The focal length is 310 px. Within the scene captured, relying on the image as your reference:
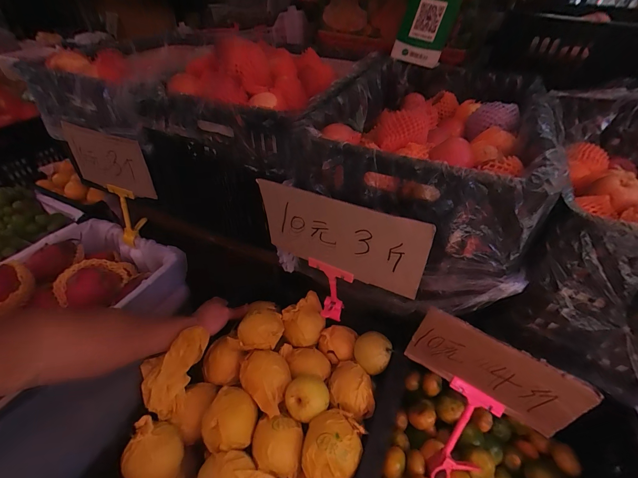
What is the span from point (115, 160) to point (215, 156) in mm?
283

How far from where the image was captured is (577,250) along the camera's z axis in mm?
358

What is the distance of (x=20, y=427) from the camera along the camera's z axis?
16.84 inches

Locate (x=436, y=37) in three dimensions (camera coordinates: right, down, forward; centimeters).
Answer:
(26.4, -45.4, 69.4)

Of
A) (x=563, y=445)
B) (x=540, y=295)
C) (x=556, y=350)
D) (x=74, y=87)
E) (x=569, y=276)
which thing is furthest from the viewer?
(x=74, y=87)

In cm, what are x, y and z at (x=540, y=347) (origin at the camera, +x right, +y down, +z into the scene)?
(35.1, 17.3, 48.8)

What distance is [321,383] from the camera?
0.51 meters

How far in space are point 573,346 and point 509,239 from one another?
208mm

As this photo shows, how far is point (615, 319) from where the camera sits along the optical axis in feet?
1.24

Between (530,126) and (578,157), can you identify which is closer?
(530,126)

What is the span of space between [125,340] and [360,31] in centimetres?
90.5

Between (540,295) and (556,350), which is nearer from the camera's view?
(540,295)

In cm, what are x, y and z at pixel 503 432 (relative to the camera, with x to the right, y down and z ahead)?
(35.5, 37.3, 59.4)

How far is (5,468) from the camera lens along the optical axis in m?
0.40

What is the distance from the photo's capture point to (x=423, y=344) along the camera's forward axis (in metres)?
0.52

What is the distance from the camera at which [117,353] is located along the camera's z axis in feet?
1.32

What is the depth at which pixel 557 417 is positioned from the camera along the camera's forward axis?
1.498 feet

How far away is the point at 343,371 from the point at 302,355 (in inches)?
3.22

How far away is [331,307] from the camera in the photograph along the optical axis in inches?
23.75

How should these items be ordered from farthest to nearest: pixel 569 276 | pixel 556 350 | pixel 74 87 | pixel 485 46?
pixel 485 46
pixel 74 87
pixel 556 350
pixel 569 276

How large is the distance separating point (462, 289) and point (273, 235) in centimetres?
32.1

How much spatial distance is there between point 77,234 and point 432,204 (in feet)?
3.10

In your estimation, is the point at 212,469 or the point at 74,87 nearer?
the point at 212,469
